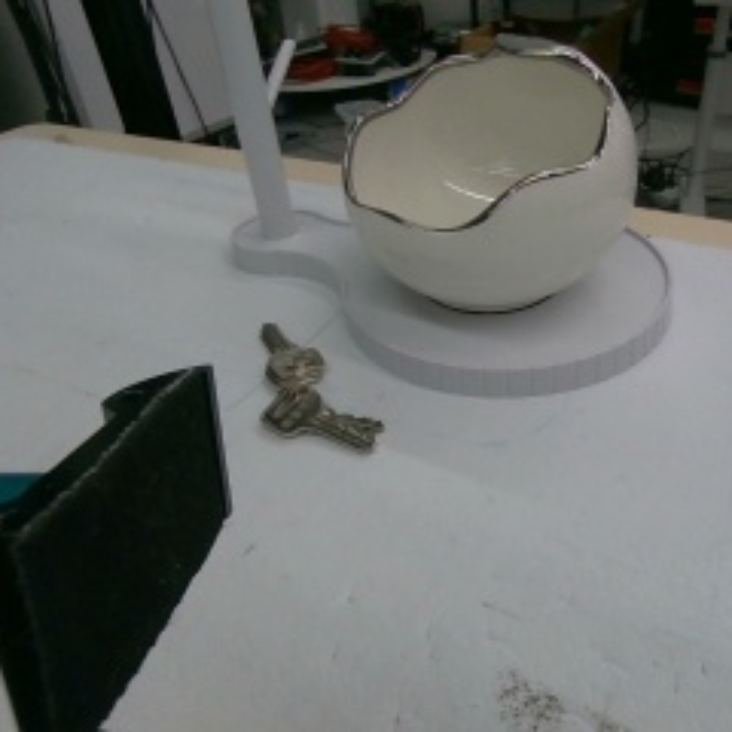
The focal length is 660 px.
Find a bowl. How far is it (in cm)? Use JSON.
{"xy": [492, 169], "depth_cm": 34.9}
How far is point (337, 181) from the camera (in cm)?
50.0
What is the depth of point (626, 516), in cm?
23.2
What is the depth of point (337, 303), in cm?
34.8
